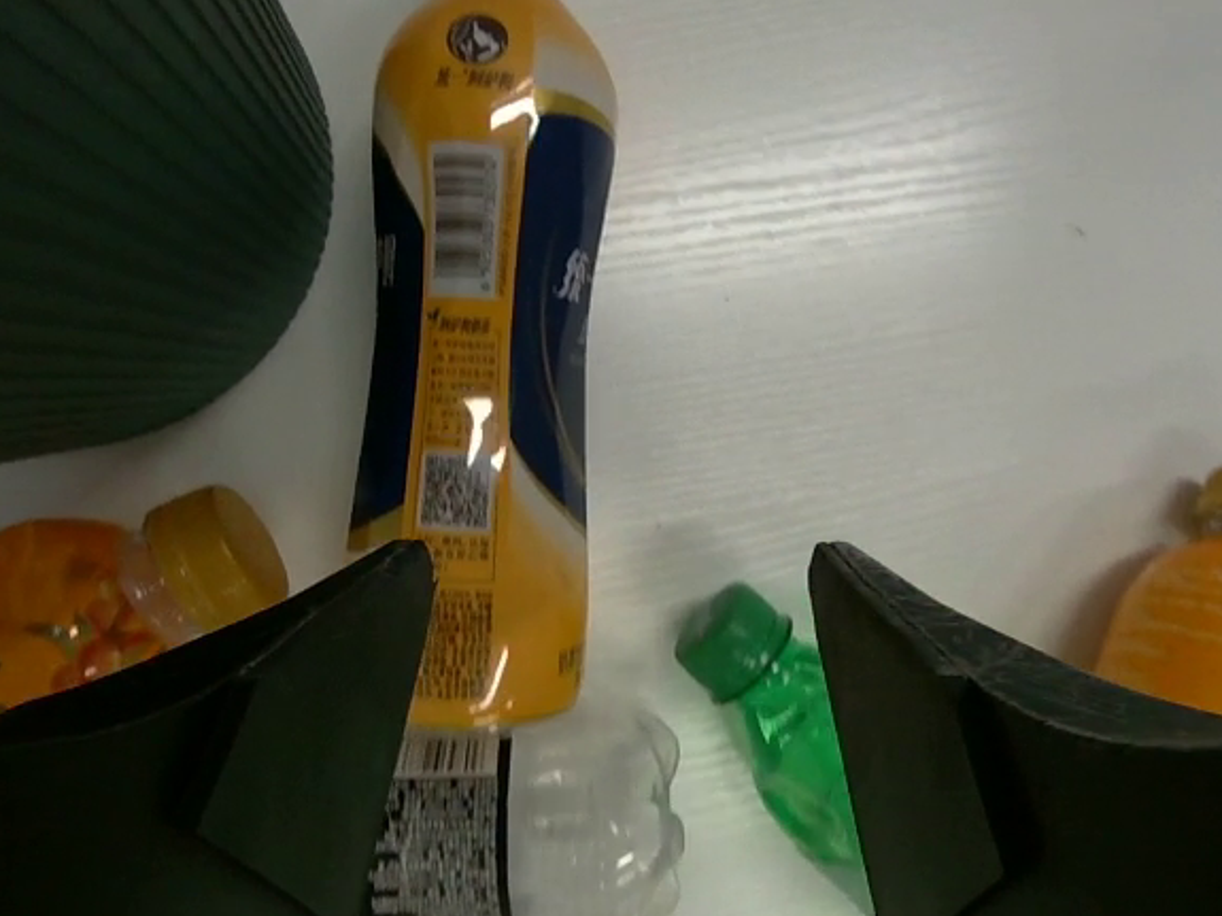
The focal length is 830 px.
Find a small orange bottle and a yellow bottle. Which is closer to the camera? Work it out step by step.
Small orange bottle: pixel (1218, 630), depth ~ 22.7 cm
Yellow bottle: pixel (496, 94), depth ~ 19.3 cm
Comparison: 19.3 < 22.7
Closer to the camera: yellow bottle
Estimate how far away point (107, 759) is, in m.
0.063
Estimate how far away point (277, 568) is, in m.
0.238
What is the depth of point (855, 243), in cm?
26.4
